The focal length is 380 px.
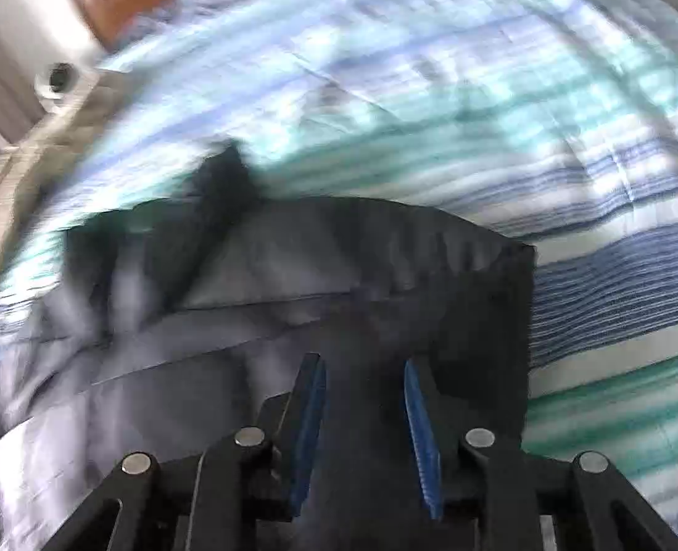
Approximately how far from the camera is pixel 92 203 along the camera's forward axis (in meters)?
0.37

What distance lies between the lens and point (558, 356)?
5.26 inches

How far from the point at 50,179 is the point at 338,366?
673 mm

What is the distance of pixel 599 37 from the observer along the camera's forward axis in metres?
0.21

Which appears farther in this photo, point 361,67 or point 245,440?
point 361,67

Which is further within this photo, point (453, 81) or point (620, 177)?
point (453, 81)

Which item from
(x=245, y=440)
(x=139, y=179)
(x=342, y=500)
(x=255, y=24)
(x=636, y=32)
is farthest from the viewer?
(x=255, y=24)

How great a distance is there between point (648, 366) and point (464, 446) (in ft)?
0.36

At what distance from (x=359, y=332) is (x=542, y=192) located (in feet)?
0.40

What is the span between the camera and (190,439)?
0.14 metres

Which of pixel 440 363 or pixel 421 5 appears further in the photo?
pixel 421 5

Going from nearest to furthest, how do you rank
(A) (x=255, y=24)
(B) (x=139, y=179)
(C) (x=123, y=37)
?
(B) (x=139, y=179) < (A) (x=255, y=24) < (C) (x=123, y=37)

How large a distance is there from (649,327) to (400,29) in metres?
0.37

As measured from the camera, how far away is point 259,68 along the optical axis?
1.329 ft

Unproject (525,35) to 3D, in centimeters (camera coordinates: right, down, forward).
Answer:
(16.4, -21.4, 25.7)

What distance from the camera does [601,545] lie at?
0.04 m

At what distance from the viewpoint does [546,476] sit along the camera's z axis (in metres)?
0.06

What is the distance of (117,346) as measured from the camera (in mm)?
198

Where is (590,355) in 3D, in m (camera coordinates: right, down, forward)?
(0.102, 0.034, 0.128)

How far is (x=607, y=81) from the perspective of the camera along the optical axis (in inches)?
7.38

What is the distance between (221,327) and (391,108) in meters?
0.20

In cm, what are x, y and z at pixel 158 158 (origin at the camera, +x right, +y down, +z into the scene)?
(-19.6, -12.3, 36.1)

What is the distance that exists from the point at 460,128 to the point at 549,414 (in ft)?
0.59
